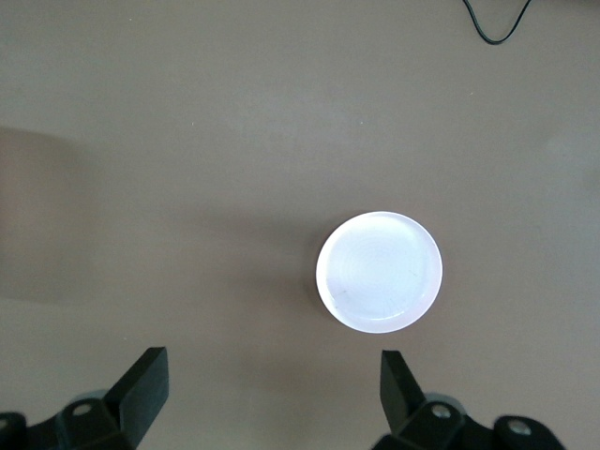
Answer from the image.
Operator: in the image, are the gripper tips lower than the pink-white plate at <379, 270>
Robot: Yes.
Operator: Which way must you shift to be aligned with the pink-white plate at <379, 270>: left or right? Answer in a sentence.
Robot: With the gripper as reference, the pink-white plate at <379, 270> sits to the right.
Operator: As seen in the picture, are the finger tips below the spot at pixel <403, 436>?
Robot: No.
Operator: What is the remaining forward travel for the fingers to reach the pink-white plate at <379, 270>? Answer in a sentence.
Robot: Moving straight along its axis, the tool tip reaches the level of the pink-white plate at <379, 270> after 376 millimetres.
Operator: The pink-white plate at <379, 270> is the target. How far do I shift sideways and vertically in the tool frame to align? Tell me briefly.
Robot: Shift 130 millimetres right and 50 millimetres down.
